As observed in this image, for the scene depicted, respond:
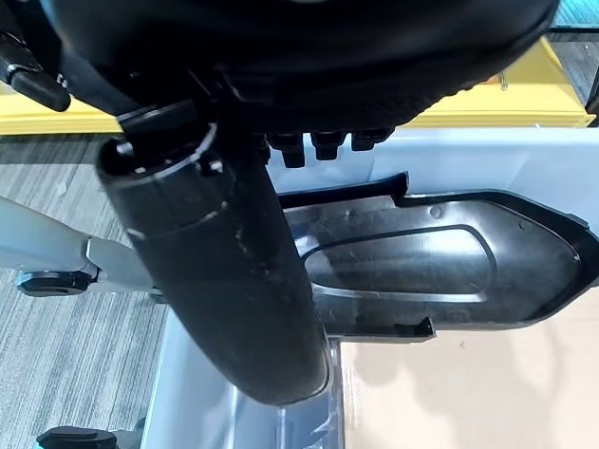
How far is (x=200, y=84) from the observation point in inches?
2.12

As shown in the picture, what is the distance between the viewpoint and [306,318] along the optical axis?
0.268ft

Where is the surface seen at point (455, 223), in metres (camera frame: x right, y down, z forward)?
(0.144, -0.001, 0.266)

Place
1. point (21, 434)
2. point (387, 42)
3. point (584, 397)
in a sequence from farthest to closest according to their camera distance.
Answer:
point (21, 434) → point (584, 397) → point (387, 42)

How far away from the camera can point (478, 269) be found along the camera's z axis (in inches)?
9.86

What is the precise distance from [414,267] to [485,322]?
2.77 inches

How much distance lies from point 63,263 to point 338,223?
40.2 centimetres

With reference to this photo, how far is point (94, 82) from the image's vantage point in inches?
2.07

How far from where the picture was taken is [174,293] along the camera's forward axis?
69mm

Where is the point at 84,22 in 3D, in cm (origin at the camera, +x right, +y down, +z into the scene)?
(-3.3, -3.1, 4.4)

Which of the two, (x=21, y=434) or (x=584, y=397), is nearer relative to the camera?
(x=584, y=397)

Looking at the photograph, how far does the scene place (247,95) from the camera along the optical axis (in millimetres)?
58

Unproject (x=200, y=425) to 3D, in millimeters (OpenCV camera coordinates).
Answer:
(-79, 160, 222)

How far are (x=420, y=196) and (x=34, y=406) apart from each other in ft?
3.04

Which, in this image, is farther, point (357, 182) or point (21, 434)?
point (21, 434)

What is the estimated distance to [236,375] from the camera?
82 millimetres

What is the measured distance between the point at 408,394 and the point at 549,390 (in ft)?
0.37

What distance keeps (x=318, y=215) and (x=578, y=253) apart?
224 millimetres

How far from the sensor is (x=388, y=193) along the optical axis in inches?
10.81

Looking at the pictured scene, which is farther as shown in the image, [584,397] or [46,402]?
[46,402]

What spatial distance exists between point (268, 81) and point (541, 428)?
30.9cm

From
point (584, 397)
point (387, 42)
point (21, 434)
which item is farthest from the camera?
point (21, 434)

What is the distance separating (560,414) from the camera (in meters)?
0.21
